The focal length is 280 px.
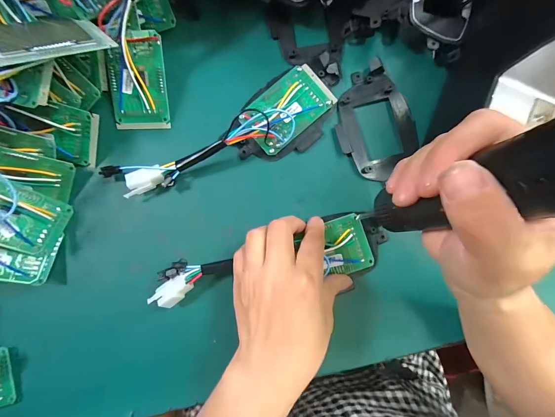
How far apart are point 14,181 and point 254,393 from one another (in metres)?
0.24

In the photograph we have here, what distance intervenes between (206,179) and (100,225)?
107mm

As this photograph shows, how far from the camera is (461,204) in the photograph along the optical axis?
113 millimetres

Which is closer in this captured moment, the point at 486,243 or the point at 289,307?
the point at 486,243

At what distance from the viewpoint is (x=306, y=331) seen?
18.3cm

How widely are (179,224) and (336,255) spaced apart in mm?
150

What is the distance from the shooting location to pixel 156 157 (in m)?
0.27

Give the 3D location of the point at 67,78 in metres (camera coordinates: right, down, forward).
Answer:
(-0.174, -0.108, 0.232)

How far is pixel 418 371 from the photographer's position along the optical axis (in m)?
0.41

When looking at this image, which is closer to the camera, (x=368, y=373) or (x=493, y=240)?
(x=493, y=240)

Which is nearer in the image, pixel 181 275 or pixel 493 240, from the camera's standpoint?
pixel 493 240

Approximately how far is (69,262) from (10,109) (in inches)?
5.18

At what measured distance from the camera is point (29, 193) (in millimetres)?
230

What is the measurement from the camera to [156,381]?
0.912 ft

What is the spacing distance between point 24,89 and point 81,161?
64 millimetres

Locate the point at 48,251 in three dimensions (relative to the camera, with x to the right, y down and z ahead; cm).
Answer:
(-19.5, 3.6, 23.8)

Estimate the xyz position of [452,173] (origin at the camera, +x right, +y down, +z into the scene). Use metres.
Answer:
(0.071, -0.014, 0.114)

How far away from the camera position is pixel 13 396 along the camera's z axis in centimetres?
23.8

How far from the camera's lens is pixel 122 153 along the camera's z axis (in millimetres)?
261

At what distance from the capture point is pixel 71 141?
0.24 metres

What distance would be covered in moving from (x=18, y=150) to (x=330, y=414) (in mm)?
349

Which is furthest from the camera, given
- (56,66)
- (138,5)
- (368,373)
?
(368,373)

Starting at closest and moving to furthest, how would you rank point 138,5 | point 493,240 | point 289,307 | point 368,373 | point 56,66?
1. point 493,240
2. point 289,307
3. point 56,66
4. point 138,5
5. point 368,373
